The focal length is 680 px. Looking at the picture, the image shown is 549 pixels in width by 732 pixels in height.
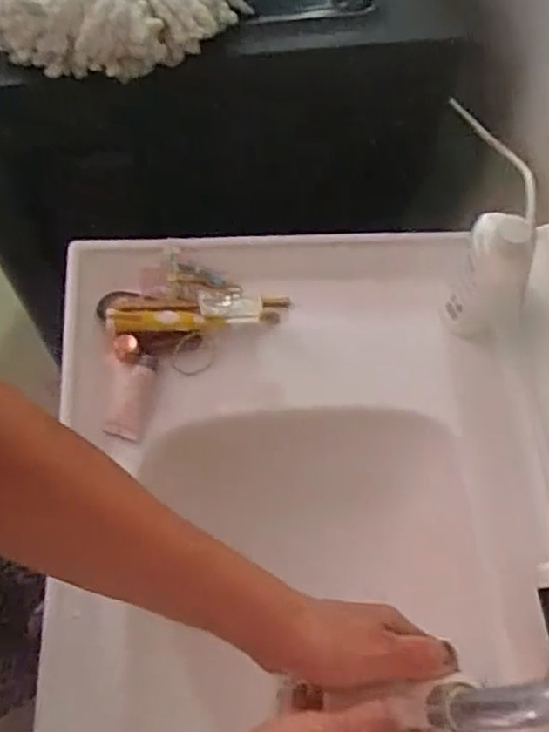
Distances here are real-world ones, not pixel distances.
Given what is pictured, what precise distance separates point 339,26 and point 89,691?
1.990 feet

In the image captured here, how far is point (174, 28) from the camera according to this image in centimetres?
55.7

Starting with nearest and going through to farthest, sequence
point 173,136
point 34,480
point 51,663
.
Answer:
point 34,480
point 51,663
point 173,136

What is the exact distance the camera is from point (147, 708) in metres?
0.52

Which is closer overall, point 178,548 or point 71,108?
point 178,548

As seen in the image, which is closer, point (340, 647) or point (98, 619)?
point (340, 647)

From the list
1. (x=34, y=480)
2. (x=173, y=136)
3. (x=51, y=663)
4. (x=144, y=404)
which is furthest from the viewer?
(x=173, y=136)

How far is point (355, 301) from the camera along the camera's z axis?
630 millimetres

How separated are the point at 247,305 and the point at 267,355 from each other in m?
0.05

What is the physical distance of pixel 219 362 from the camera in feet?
1.93

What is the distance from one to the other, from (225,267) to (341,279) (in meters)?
0.11

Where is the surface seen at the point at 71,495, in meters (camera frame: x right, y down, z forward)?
(-0.112, 0.071, 0.378)

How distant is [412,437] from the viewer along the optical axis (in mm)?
582

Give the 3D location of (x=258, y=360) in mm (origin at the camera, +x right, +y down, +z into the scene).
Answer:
(-14, -5, 598)

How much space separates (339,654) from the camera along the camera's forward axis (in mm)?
395

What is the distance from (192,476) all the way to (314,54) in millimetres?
400

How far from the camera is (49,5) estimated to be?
52.6cm

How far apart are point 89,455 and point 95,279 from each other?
23.7 cm

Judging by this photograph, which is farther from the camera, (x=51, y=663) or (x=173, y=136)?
(x=173, y=136)

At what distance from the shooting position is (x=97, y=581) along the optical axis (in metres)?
0.40

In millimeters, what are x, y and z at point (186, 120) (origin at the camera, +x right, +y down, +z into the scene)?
(-83, -232, 629)

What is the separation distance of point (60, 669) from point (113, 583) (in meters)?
0.13

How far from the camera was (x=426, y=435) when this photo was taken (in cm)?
58.2
